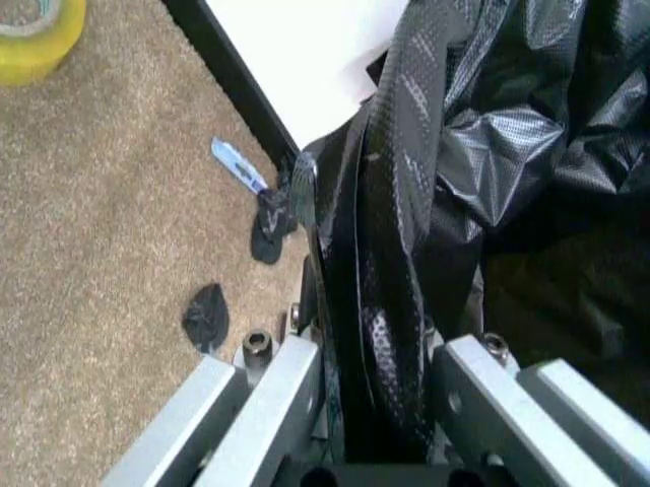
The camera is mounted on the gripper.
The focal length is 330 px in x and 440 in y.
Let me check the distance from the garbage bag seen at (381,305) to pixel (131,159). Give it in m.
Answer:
About 0.360 meters, straight-line.
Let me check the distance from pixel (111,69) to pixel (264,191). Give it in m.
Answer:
About 0.217 meters, straight-line.
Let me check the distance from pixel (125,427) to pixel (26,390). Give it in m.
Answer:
About 0.089 meters, straight-line.
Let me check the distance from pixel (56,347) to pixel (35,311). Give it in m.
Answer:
About 0.030 meters, straight-line.
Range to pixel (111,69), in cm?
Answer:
That's 34.7 centimeters.
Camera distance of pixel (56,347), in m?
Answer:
Depth: 0.300 meters.
